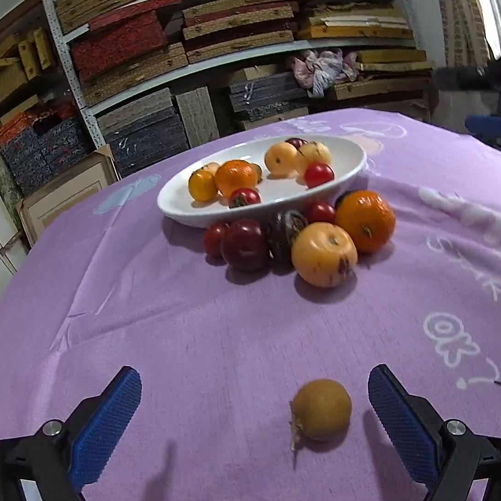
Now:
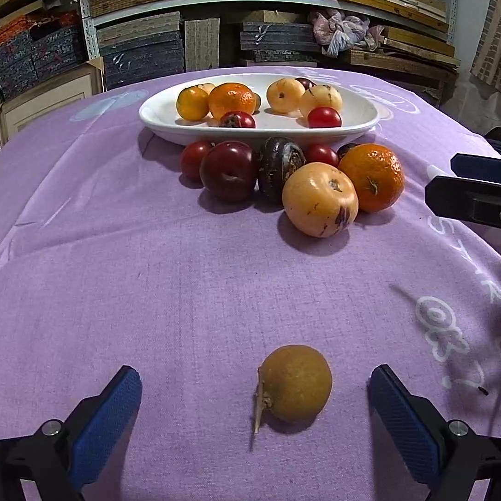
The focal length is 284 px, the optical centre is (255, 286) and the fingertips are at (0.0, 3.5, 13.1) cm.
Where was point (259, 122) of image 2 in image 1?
[263, 191]
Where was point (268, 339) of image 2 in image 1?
[299, 379]
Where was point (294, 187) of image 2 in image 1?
[299, 252]
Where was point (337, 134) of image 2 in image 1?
[331, 188]
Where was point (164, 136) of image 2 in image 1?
[184, 222]
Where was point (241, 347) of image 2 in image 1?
[278, 389]
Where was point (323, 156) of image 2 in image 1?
[322, 213]
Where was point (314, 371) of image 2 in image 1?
[332, 395]
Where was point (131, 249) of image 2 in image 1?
[177, 327]
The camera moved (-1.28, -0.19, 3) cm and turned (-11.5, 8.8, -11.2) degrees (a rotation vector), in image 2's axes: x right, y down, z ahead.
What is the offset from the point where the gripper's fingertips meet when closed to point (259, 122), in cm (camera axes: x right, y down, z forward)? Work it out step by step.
Match in image 1: (263, 191)
Lens distortion: too large to triangulate
Depth: about 26.2 cm
Right of the camera: about 0.4 cm
Down from the camera: about -17.3 cm
From the fingertips = (right, down, depth) - fingertips = (0.4, -17.3, 26.2) - (0.0, 3.5, 13.1) = (0.4, -20.8, 13.1) cm
Is that point where the fingertips would close? no
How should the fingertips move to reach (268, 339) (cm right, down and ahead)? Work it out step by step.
Match in image 1: (299, 379)
Lens distortion: small
With the camera's turn undone = (299, 379) rotated by (11.5, -8.8, 11.2) degrees = (242, 321)
Shift in x = 242 - 268 = -26 px
Pixels from centre = 242 - 255 = -13 px
Depth = (focal length * move right - pixels from centre * move ahead) / shift = (284 * (-1.28) - (-13) * 3) / (-26) = (-363.52 - (-39)) / (-26) = -324.52 / (-26) = 12.5 cm
Right of the camera = (x - centre x) * depth / focal length = (268 - 255) * 12.5 / 284 = 0.6 cm
Down from the camera = (y - centre y) * depth / focal length = (339 - 286) * 12.5 / 284 = 2.3 cm
From the fingertips = (right, down, depth) - fingertips = (0.6, 2.3, 12.5) - (0.0, 3.5, 13.1) = (0.6, -1.2, -0.6) cm
Is that point where the fingertips would close? maybe
